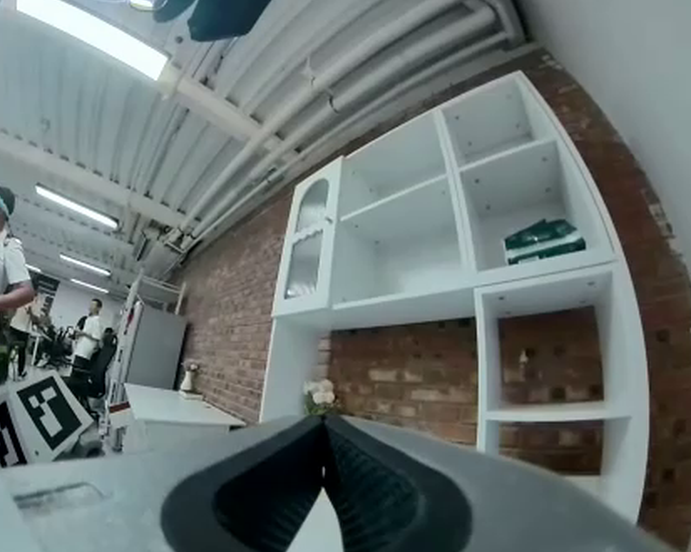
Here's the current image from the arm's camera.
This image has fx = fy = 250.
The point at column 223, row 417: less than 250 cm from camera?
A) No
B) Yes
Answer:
B) Yes
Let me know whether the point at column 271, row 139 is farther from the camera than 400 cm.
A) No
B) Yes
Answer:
A) No
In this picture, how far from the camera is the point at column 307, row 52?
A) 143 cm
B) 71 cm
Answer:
A) 143 cm
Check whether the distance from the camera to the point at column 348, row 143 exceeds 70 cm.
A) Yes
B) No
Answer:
A) Yes
